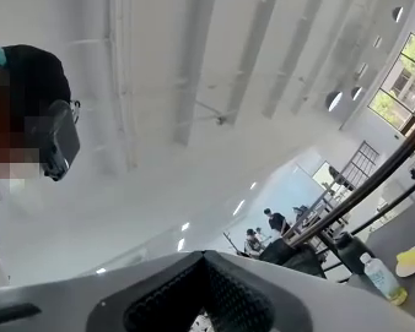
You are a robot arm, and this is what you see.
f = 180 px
Operator: Tell me how far into the scene pixel (293, 294) sits, measured from the camera. Give it in m.
Robot: Depth: 0.065 metres.
Operator: State how much farther from the camera pixel (222, 308) is than pixel (105, 290). Give it in m.
Robot: 0.022 metres behind.
Operator: Who's farther from the camera here, pixel (244, 266) or pixel (262, 324)?
Robot: Pixel (244, 266) is further away.
Operator: Estimate how far from the lens pixel (215, 312) is. Give it in m.
Robot: About 0.094 metres from the camera.
Operator: At what distance from the camera does pixel (222, 262) appear? Give it in m.
Robot: Somewhere near 0.097 metres.
Operator: What's the 3D distance pixel (105, 290) to pixel (262, 324)? Give it in m.
Robot: I get 0.070 metres.
